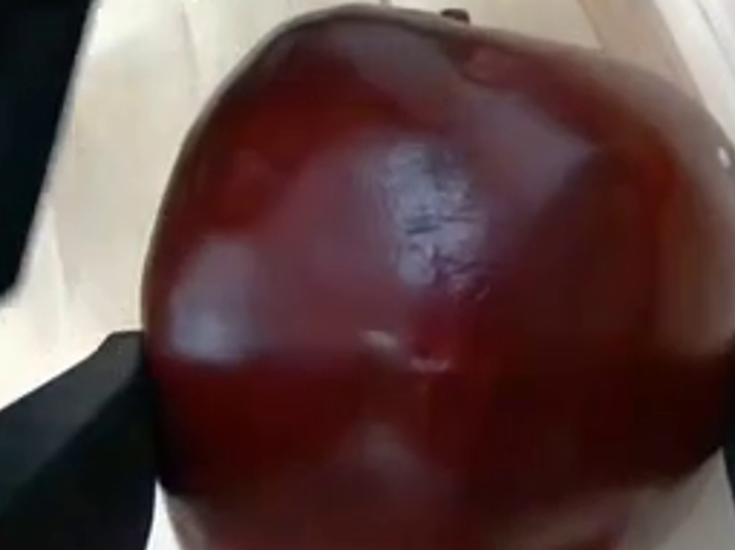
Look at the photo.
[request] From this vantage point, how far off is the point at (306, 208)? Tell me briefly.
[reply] Approximately 90 mm.
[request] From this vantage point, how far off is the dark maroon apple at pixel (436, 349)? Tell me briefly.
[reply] Approximately 85 mm.
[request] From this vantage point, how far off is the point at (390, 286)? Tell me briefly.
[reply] Approximately 86 mm.
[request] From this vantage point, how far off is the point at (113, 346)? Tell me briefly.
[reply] Approximately 102 mm.
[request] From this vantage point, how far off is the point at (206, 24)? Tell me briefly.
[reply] Approximately 183 mm.
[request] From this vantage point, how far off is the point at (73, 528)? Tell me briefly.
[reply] Approximately 81 mm.
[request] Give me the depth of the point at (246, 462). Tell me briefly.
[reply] Depth: 95 mm.
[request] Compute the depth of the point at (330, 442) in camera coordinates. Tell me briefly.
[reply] Roughly 90 mm.
